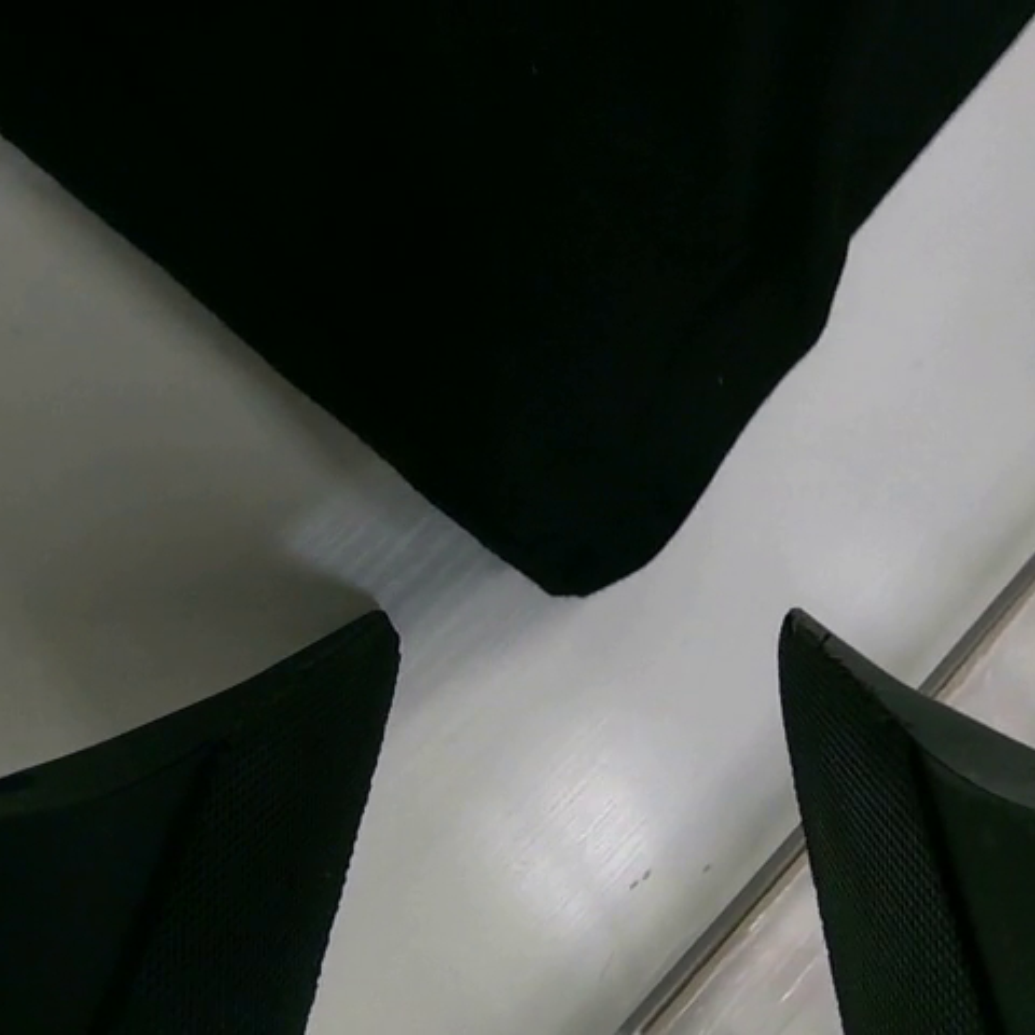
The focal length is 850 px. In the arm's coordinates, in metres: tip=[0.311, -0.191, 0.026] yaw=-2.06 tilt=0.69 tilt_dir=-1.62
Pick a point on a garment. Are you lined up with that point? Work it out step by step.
Garment: pixel (533, 236)
Spot straight below the gripper: (533, 578)
Gap right in the image ≈ 0.003 m
Gap up in the image ≈ 0.063 m
Image right, in the arm's axes = (cos(yaw), sin(yaw)) = (cos(-2.06), sin(-2.06)) = (-0.470, -0.883)
Image up, in the arm's axes = (-sin(yaw), cos(yaw)) = (0.883, -0.470)
Move = gap right × image right + gap up × image up = 0.003 × (-0.470, -0.883) + 0.063 × (0.883, -0.470) = (0.054, -0.032) m
Goal = tip + move = (0.311, -0.191) + (0.054, -0.032) = (0.365, -0.223) m
Distance to move = √(0.054² + (-0.032)²) = 0.063 m
Lined up (within 0.02 m)? 0.063 ≥ 0.02, so no
